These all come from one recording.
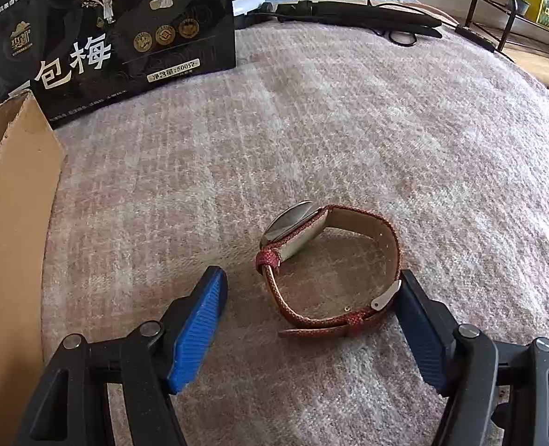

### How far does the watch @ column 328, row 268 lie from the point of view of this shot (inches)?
5.0 in

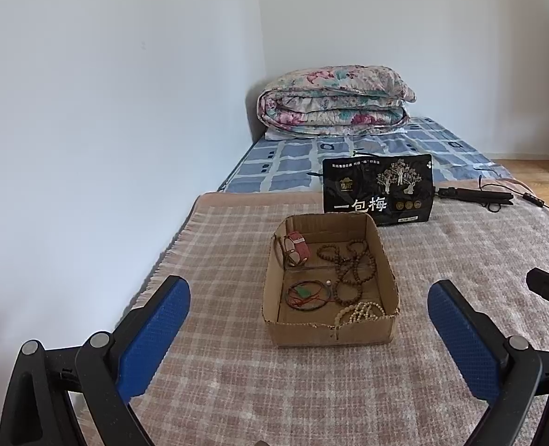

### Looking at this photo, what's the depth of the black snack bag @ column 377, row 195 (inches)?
22.1 in

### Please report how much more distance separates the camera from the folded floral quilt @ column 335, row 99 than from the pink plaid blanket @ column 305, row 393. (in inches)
35.3 in

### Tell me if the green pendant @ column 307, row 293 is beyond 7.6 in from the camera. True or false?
True

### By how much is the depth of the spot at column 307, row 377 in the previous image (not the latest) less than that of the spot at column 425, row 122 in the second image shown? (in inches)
52.5 in

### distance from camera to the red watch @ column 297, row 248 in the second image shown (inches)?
18.6 in

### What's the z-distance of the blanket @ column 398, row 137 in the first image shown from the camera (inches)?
6.6 in

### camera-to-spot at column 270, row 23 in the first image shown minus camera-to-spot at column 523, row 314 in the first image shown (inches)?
7.2 in

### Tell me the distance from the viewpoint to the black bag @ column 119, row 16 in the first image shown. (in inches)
6.2 in

